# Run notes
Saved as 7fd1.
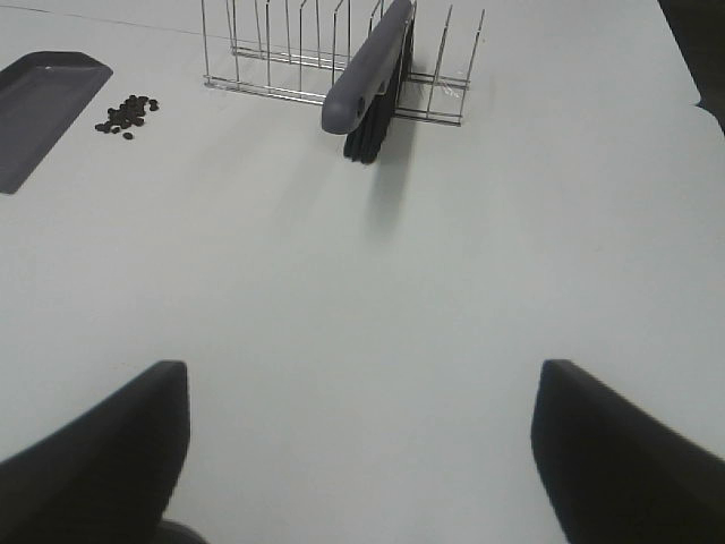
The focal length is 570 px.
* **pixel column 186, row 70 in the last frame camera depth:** 67.8 centimetres
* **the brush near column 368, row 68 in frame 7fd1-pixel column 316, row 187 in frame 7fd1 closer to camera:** The brush near column 368, row 68 in frame 7fd1
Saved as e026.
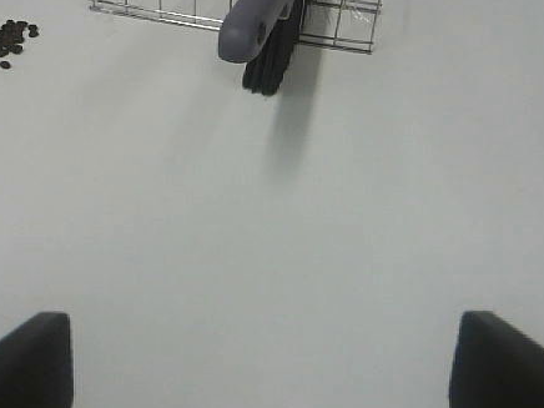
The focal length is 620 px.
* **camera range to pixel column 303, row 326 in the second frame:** 42.0 centimetres
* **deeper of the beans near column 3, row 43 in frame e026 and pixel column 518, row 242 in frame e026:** The beans near column 3, row 43 in frame e026
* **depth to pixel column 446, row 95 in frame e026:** 59.9 centimetres
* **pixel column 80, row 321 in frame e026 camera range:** 41.1 centimetres
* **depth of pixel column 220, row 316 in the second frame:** 42.0 centimetres
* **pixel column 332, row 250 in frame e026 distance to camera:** 46.5 centimetres
